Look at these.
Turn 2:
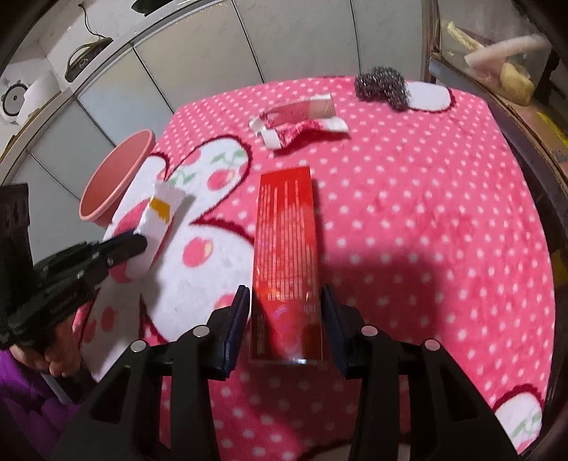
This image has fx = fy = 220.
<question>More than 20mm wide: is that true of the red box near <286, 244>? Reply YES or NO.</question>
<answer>YES</answer>
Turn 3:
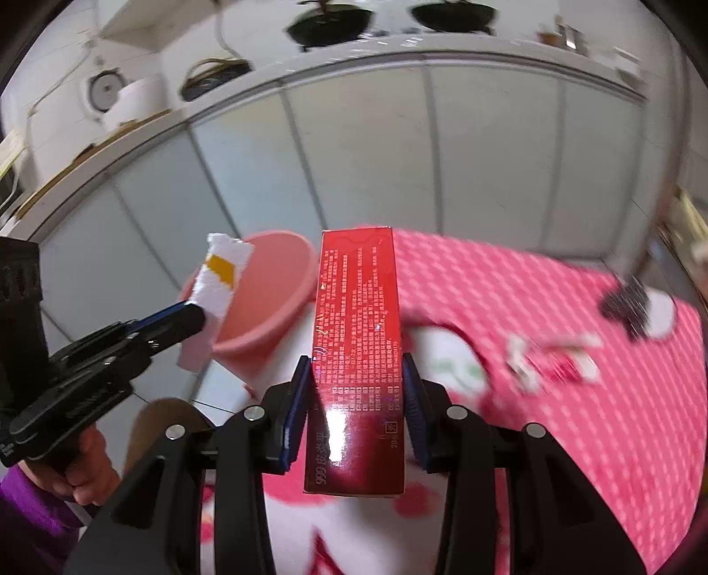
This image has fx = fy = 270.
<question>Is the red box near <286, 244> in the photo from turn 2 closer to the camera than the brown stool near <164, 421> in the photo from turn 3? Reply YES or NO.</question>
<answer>YES</answer>
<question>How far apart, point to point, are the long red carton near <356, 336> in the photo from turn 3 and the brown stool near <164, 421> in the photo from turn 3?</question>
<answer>336mm</answer>
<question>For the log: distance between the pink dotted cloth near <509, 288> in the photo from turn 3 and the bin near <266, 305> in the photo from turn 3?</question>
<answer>410mm</answer>
